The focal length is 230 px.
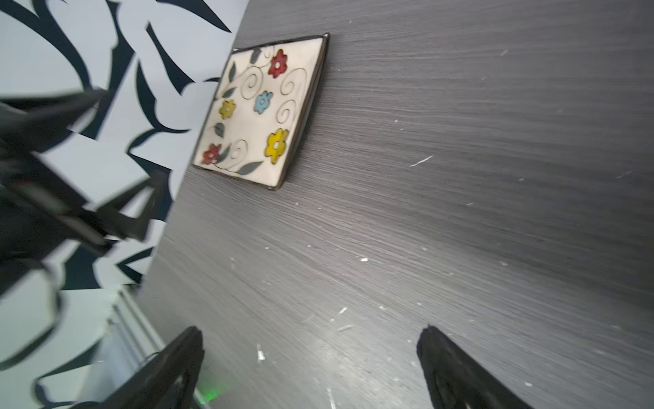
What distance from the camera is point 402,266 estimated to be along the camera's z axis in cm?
23.4

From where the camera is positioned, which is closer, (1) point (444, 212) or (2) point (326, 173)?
(1) point (444, 212)

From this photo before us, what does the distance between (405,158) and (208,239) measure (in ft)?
1.070

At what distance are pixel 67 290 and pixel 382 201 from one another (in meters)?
0.589

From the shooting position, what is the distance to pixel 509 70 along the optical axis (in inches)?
8.76

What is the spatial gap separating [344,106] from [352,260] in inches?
7.47

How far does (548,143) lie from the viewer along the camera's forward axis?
0.197 meters

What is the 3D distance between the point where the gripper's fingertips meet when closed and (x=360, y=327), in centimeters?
17.0

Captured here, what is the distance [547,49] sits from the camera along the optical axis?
21.1 centimetres

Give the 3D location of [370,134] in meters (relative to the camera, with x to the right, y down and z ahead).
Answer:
(0.072, -0.084, 0.282)

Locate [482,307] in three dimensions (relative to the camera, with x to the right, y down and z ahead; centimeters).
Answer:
(14.6, 8.1, 19.6)

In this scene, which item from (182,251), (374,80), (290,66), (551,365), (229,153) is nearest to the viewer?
(551,365)

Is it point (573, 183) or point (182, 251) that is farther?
point (182, 251)

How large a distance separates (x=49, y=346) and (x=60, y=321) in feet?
0.158

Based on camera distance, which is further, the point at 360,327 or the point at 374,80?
the point at 374,80

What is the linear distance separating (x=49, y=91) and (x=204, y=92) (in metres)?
0.244

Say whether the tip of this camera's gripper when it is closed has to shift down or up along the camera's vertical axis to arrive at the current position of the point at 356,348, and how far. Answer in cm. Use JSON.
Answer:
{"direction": "down", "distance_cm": 8.8}

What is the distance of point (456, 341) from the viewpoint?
20.0cm

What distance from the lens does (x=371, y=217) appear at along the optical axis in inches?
10.24

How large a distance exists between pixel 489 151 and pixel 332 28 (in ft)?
0.921

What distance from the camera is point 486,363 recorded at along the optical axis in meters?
0.187

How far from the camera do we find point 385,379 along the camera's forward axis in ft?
0.723

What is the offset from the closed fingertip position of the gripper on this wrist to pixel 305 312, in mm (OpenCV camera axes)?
(-7, 68, 181)

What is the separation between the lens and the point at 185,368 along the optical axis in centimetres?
7.2

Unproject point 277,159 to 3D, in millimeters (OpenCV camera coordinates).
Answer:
(-47, -60, 310)

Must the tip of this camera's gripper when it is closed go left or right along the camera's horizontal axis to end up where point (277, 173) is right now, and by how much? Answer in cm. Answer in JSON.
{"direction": "left", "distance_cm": 4.5}

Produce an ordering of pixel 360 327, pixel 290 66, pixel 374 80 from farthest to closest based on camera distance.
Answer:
1. pixel 290 66
2. pixel 374 80
3. pixel 360 327
